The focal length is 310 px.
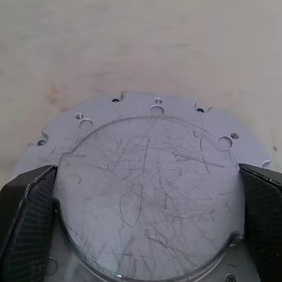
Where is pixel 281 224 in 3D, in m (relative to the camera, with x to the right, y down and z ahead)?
(0.033, 0.020, 0.076)

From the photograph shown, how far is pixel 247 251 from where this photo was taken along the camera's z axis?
0.092 metres

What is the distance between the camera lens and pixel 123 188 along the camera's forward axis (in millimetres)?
96

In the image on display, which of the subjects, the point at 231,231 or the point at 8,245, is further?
the point at 231,231

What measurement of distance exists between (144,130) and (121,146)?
0.036 ft

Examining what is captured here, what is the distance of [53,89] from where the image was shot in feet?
0.556

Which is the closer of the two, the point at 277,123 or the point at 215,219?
the point at 215,219

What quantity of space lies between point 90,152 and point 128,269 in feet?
0.134

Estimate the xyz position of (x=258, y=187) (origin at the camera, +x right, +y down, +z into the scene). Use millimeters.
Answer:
(33, 13, 90)

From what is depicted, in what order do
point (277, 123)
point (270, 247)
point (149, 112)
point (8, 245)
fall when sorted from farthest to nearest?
1. point (277, 123)
2. point (149, 112)
3. point (270, 247)
4. point (8, 245)

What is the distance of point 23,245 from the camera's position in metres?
0.066

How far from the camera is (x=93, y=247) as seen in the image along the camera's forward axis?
85 mm

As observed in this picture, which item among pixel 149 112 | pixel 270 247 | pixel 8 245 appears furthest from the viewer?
pixel 149 112

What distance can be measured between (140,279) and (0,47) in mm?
162

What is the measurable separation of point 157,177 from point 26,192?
0.137 ft

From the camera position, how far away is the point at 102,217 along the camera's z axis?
0.294ft

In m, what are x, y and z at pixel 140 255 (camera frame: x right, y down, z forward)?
(0.000, 0.032, 0.084)

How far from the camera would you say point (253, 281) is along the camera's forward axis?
87mm

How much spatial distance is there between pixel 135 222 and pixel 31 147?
47 mm

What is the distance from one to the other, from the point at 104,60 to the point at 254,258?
137 mm

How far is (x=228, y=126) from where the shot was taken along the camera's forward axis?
118 millimetres

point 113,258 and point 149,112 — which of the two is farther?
point 149,112

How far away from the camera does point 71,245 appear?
0.284 feet
